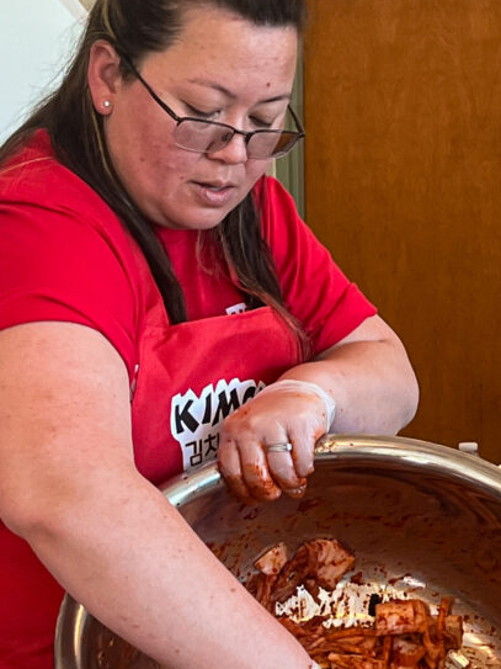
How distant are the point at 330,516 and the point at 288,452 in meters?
0.17

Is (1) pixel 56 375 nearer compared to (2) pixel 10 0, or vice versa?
(1) pixel 56 375

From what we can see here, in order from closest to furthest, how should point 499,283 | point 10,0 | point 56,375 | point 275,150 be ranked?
point 56,375, point 275,150, point 10,0, point 499,283

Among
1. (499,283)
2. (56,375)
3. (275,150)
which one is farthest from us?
(499,283)

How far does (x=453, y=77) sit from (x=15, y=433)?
13.6 feet

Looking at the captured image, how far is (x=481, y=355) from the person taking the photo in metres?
4.99

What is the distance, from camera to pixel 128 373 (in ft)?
3.77

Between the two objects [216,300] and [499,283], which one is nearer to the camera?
[216,300]

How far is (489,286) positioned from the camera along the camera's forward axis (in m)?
4.97

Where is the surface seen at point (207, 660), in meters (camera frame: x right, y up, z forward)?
(-0.03, -0.24, 1.00)

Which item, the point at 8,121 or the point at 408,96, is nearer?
the point at 8,121

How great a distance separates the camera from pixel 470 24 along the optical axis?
193 inches

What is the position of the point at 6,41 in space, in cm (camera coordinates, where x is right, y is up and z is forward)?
(-49, 58, 279)

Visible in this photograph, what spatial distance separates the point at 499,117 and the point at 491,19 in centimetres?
34

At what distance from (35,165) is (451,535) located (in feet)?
1.69

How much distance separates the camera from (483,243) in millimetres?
4977

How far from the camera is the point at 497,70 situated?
4928mm

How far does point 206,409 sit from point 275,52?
13.2 inches

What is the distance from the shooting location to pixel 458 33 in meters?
4.92

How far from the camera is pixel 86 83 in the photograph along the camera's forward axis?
128 cm

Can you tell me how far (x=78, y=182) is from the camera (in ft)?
4.02

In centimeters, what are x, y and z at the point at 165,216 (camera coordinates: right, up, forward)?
(-8, 11, 129)

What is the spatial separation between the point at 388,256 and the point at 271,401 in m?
3.86
